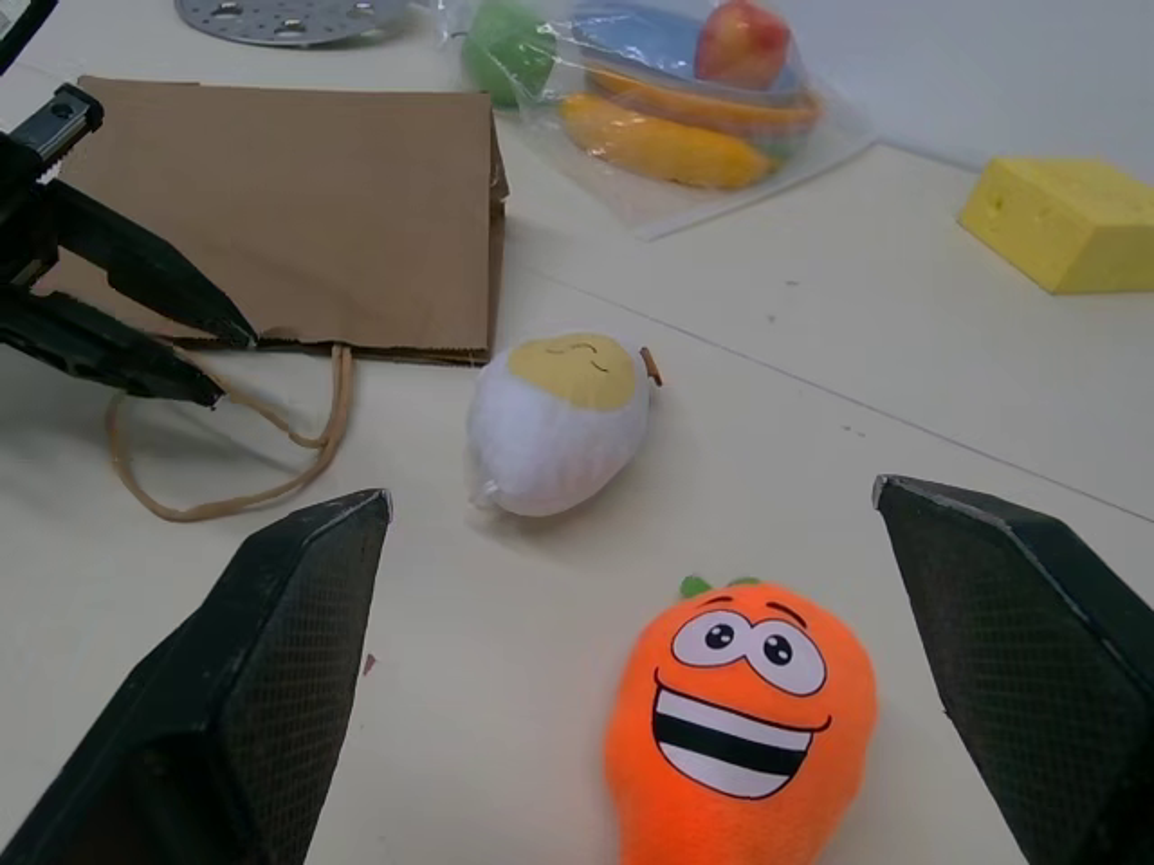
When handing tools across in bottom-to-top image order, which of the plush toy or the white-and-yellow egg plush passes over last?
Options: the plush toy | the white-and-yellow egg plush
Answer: the white-and-yellow egg plush
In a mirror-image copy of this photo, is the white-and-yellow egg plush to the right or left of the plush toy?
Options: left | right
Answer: right
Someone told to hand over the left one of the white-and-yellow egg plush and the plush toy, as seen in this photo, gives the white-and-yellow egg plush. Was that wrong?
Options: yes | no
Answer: no
